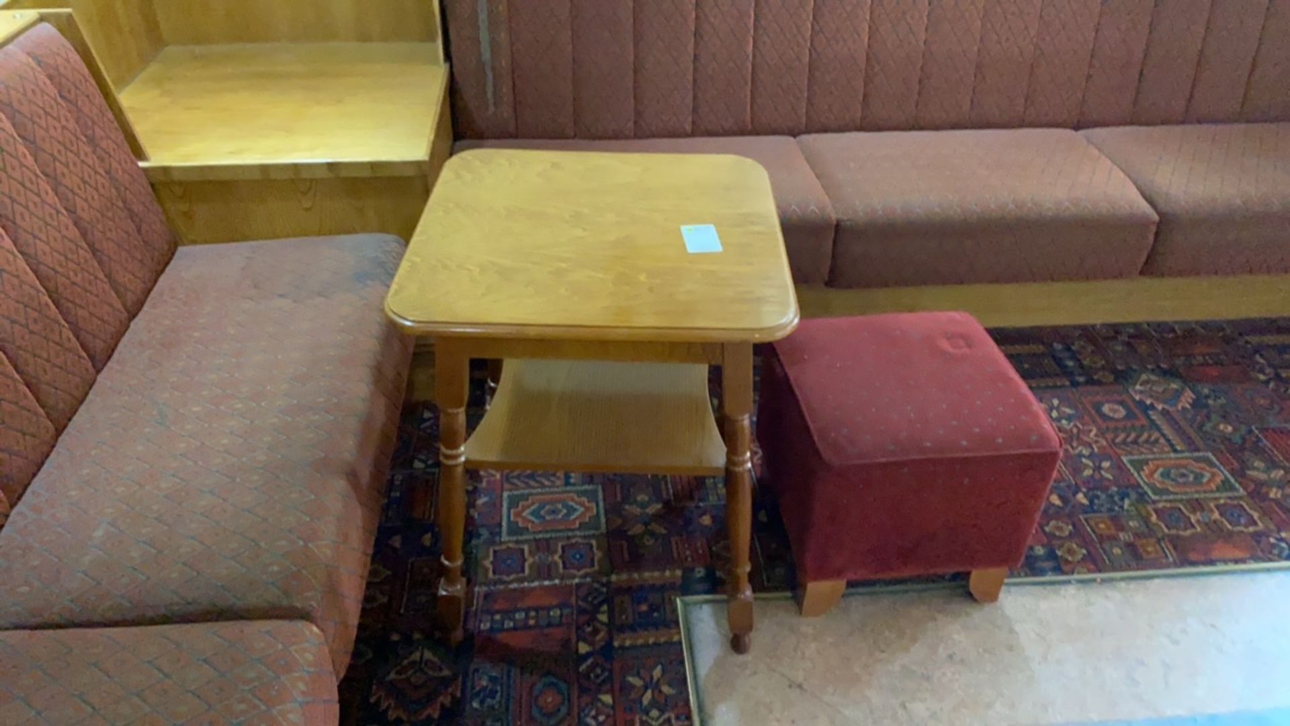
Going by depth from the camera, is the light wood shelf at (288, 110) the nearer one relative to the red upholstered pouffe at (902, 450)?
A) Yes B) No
B
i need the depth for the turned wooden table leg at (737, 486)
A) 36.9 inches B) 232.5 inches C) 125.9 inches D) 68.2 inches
D
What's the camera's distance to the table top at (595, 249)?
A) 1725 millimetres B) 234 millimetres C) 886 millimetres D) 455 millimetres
A
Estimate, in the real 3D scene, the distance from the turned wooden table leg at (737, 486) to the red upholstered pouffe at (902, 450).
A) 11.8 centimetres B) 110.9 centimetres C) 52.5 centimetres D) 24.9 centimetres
D
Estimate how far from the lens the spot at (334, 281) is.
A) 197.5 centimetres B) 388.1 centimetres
A
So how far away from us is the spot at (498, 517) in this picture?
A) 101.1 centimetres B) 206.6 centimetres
B
